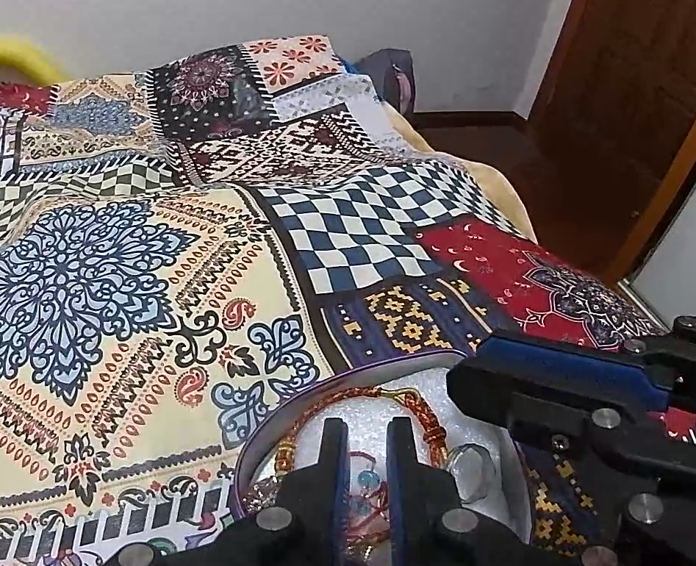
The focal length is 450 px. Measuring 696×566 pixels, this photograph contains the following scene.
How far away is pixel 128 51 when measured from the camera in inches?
40.11

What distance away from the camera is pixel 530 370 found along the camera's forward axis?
11.2cm

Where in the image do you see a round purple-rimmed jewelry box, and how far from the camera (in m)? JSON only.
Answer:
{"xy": [252, 454], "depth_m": 0.139}

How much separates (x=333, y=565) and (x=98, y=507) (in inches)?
4.63

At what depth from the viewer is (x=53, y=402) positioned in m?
0.157

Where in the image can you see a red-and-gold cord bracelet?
(422, 411)

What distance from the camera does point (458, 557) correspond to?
0.068 meters

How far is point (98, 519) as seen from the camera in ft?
0.432

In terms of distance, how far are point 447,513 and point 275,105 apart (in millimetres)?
549

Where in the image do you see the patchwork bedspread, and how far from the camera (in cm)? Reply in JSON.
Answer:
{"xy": [91, 284], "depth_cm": 19.6}

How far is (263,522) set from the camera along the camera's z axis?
0.075 meters

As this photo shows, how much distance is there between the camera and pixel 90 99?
49.5cm

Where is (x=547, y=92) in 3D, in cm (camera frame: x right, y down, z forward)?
(89.5, -89.4, 180.2)

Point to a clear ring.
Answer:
(470, 465)

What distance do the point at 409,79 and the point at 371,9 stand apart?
308 mm

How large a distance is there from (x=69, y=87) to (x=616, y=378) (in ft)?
2.174

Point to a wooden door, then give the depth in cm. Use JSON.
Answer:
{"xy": [680, 29], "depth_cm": 112.8}

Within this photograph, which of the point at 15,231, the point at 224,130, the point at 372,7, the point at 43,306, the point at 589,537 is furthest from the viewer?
the point at 372,7

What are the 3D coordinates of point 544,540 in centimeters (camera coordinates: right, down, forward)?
(7.7, 10.1, 14.5)

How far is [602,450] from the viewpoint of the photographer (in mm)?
77

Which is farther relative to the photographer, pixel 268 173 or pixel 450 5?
pixel 450 5

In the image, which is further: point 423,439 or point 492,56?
point 492,56
